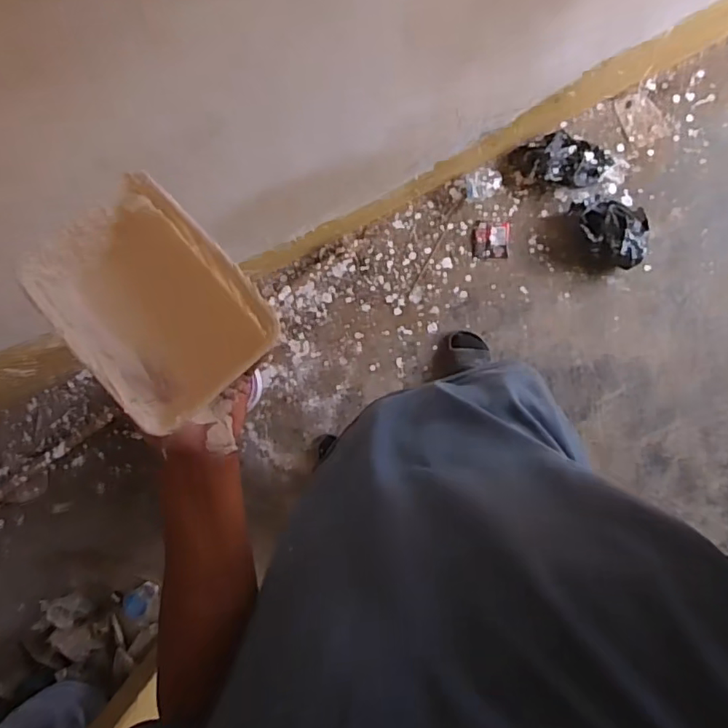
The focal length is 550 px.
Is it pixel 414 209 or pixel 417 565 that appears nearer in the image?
pixel 417 565

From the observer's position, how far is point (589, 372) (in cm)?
139.2

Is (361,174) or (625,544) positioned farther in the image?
(361,174)

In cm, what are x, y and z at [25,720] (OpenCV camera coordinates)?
(-80.9, 85.3, 131.6)

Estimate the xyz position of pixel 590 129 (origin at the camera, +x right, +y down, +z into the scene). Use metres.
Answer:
(0.553, -0.572, 1.340)

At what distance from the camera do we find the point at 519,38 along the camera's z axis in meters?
0.758

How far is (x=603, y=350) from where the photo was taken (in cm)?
138.2

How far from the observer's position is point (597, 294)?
4.504 feet

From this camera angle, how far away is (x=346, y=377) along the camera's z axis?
1432mm

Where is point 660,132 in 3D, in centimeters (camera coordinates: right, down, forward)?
(71.3, -55.6, 132.2)

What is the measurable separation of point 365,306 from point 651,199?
2.436ft

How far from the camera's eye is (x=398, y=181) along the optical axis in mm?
1107

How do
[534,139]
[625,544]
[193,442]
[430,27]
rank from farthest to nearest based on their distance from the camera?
[534,139] > [430,27] > [193,442] > [625,544]

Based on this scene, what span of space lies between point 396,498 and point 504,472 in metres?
0.084

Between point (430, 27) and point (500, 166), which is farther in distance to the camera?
point (500, 166)

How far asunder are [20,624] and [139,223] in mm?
1520

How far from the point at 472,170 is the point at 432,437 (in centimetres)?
99.5

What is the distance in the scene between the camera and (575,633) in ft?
0.783

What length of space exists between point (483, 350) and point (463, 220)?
33.0 cm

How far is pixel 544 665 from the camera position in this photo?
0.234 m

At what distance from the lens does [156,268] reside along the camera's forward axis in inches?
16.74

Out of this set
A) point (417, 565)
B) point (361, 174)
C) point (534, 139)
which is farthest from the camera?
point (534, 139)

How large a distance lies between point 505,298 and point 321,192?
2.012 feet
